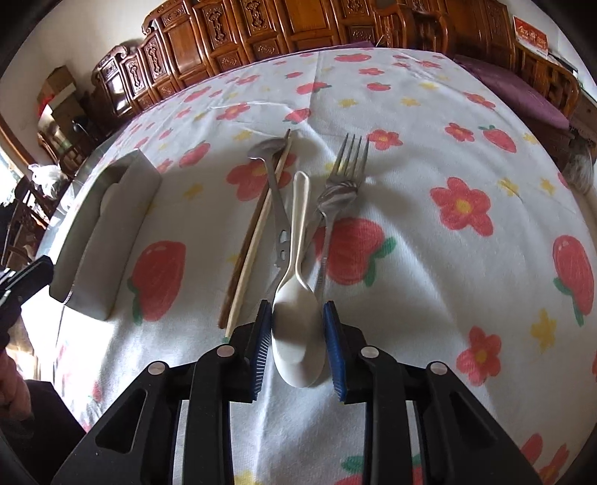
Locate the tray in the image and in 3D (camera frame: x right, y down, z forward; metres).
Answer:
(112, 231), at (-0.191, -0.021, 0.181)

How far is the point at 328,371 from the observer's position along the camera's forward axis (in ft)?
0.376

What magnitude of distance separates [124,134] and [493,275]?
0.900 meters

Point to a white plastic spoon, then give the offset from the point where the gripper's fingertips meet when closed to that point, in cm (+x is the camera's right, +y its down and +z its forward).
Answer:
[300,209], offset (0.1, -6.7, 3.5)

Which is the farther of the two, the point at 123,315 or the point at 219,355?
the point at 123,315

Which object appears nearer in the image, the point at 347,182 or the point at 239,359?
the point at 239,359

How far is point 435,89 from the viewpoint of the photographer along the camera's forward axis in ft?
0.748

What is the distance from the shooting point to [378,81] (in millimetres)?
260

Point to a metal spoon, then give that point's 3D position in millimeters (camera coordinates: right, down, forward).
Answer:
[267,149], at (-31, -105, 220)

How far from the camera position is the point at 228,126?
10.89 inches

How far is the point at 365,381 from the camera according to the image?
2.62 inches

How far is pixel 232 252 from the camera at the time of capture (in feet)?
0.553

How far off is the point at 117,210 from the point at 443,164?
0.321m

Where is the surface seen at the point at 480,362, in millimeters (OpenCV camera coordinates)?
(107, 65, 91)

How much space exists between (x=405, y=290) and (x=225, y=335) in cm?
11.6

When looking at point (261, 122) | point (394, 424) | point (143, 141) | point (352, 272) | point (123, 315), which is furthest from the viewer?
point (143, 141)

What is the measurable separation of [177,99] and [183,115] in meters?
0.236

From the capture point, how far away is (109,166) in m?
0.240

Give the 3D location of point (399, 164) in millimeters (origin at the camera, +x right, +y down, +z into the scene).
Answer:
(87, -74, 171)

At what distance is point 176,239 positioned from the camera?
7.59 inches

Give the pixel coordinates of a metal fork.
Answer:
[343, 179]
